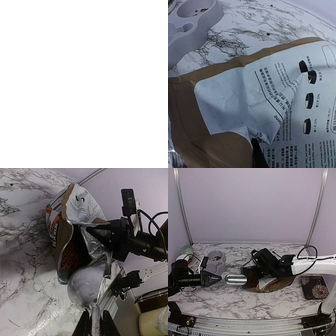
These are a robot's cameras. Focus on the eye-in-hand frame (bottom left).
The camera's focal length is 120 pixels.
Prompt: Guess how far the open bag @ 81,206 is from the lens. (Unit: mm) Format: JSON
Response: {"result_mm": 285}

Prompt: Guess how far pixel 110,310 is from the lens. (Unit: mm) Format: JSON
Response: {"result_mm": 473}

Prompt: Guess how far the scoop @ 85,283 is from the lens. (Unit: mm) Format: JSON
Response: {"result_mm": 114}

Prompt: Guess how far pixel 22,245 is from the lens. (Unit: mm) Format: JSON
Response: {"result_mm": 276}

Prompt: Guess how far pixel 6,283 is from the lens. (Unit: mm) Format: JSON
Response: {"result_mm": 207}

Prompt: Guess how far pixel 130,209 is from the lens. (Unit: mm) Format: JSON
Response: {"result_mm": 204}

